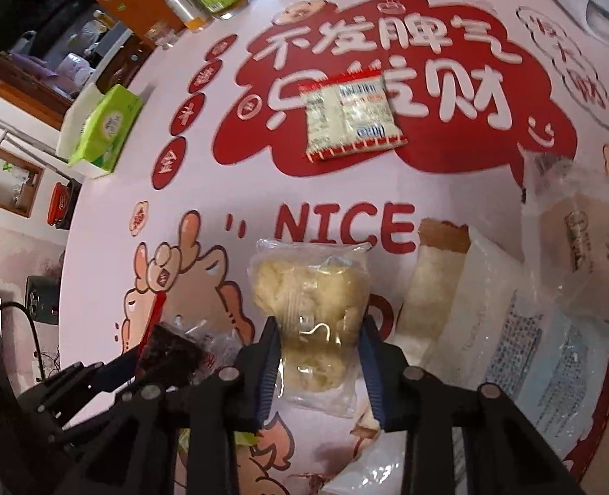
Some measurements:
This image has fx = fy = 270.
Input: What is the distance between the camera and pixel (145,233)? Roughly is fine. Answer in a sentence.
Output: As far as I can tell, pixel (145,233) is 24cm from the camera.
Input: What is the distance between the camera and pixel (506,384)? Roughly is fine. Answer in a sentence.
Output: As far as I can tell, pixel (506,384) is 8cm from the camera.
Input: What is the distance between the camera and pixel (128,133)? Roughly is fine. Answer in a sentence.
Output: As far as I can tell, pixel (128,133) is 32cm from the camera.
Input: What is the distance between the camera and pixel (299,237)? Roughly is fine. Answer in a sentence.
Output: As far as I can tell, pixel (299,237) is 17cm from the camera.
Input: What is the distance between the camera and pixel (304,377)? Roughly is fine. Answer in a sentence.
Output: As far as I can tell, pixel (304,377) is 12cm from the camera.
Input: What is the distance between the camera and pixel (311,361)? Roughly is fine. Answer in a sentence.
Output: As far as I can tell, pixel (311,361) is 12cm from the camera.
